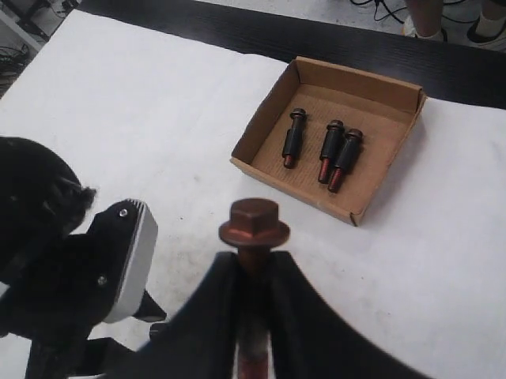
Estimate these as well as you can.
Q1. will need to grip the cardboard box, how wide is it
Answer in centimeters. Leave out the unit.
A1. 16.0

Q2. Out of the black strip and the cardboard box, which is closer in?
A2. cardboard box

